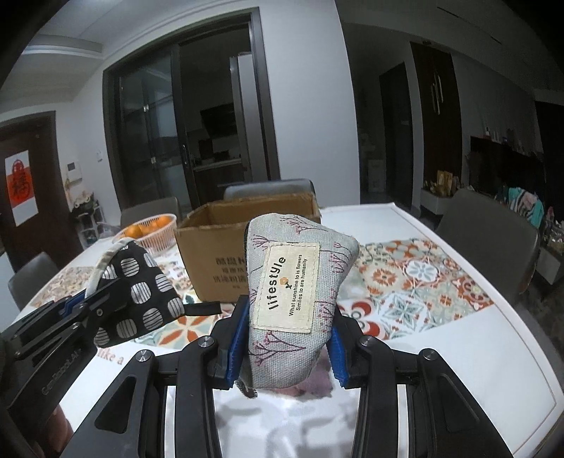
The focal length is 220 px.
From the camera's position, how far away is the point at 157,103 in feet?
4.368

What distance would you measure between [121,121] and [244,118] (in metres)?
1.227

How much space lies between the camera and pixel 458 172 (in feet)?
6.760

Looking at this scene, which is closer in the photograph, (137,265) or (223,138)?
(137,265)

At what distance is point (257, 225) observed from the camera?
0.131m

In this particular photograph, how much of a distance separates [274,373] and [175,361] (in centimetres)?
4.6

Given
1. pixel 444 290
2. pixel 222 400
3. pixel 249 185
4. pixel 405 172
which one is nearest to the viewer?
pixel 222 400

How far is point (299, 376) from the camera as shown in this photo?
0.292ft

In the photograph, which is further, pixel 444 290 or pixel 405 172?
pixel 405 172

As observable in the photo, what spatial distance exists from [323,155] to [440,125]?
1808 millimetres

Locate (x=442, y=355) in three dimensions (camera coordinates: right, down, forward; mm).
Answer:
(219, 157, 212)

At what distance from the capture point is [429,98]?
1694 mm

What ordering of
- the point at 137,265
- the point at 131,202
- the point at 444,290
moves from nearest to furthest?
the point at 137,265 → the point at 444,290 → the point at 131,202

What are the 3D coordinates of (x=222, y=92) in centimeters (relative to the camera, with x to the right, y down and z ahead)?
(-104.5, -249.7, 287.4)

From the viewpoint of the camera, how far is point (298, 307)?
0.097 meters

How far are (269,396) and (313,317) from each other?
19.5cm

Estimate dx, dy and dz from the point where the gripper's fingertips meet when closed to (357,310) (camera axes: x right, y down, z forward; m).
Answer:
(0.116, 0.073, 0.198)

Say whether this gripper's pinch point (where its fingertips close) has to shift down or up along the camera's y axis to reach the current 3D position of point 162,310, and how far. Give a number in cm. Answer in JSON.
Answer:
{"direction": "down", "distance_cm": 2.0}

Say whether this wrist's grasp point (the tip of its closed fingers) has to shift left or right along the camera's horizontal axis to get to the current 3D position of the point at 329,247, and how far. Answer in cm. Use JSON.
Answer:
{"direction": "right", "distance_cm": 2.3}

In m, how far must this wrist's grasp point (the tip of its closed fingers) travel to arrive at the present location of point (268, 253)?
0.035

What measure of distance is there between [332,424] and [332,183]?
1533 mm

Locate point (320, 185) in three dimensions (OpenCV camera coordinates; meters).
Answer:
(0.263, -0.420, 1.546)

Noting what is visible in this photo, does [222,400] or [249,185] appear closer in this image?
[222,400]

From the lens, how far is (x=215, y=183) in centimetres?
342.7

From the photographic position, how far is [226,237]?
1.021 ft

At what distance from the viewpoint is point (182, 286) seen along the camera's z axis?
44.1 cm

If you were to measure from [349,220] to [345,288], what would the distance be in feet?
1.082
